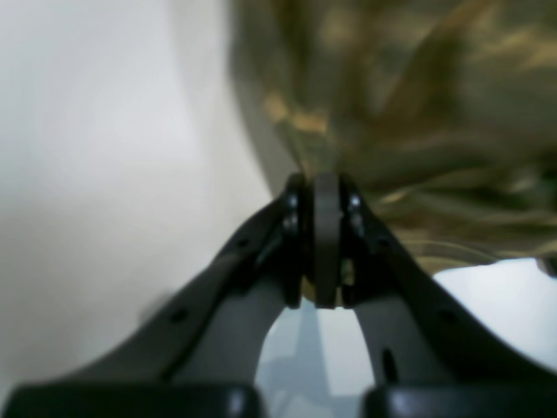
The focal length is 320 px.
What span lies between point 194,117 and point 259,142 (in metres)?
0.027

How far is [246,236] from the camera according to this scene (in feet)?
0.293

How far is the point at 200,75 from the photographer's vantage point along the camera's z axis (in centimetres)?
12.8

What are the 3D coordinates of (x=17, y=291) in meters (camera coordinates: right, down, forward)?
(-0.097, 0.031, 0.130)

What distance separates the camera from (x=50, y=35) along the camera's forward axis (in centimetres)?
13.0

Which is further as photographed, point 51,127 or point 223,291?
point 51,127

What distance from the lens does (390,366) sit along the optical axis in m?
0.070

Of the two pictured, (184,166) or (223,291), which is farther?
(184,166)

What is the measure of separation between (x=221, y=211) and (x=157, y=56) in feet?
0.213

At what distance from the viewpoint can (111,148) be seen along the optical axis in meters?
0.130

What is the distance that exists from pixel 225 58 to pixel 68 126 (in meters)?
0.065

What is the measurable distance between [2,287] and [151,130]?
8.1cm

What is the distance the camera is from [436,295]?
6.4cm

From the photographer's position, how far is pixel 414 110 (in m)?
0.128

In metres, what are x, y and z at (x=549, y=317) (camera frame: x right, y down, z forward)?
(0.114, 0.046, 0.118)

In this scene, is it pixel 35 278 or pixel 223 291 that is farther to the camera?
pixel 35 278

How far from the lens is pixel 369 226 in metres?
0.089

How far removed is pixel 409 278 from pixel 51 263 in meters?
0.131

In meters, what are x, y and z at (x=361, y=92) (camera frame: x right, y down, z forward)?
(0.035, -0.049, 0.129)

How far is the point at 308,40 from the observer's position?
127 mm
